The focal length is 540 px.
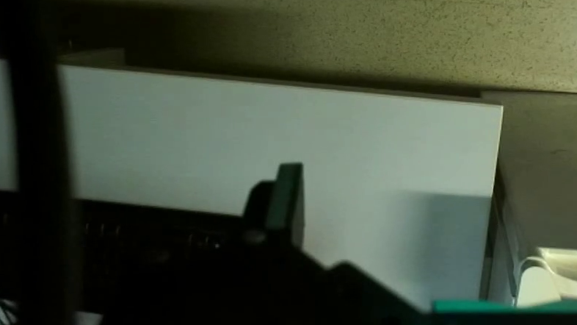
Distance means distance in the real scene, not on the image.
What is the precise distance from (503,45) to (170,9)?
0.889 m

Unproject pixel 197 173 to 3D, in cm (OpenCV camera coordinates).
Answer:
(-12.1, 1.4, 74.6)

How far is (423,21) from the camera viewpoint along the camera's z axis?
1.288 metres

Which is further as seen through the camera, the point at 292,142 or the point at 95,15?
the point at 95,15

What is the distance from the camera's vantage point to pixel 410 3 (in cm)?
128.5

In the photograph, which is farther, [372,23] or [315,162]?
[372,23]

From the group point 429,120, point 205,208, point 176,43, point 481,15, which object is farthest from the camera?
point 176,43

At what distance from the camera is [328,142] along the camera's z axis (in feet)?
2.219

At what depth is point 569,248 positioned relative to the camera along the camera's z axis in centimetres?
49.7

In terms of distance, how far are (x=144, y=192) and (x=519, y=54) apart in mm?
933

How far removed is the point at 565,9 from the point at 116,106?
101.3 cm

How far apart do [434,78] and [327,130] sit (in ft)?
2.438

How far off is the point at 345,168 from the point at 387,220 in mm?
87

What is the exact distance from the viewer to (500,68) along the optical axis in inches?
49.67

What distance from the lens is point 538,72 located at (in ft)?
4.056

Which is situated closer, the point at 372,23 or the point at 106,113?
the point at 106,113

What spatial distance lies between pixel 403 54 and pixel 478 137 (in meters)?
0.754

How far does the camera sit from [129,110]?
2.459ft

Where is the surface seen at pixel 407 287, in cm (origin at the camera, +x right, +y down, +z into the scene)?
(15.6, 16.4, 70.5)

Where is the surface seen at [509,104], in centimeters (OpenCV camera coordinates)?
(47.1, -12.4, 110.1)

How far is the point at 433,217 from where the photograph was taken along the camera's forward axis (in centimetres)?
66.5

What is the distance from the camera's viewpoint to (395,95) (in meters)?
0.636

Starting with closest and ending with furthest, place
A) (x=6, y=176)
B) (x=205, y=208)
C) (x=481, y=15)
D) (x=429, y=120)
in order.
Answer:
(x=429, y=120) → (x=205, y=208) → (x=6, y=176) → (x=481, y=15)
